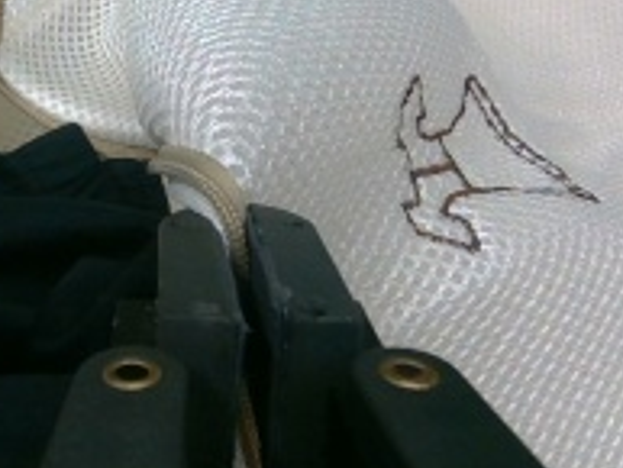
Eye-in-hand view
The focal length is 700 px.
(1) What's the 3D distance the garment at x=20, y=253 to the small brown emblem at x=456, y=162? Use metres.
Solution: about 0.120 metres
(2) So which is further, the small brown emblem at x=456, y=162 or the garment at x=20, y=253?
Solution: the small brown emblem
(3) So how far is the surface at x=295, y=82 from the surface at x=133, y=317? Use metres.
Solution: about 0.092 metres
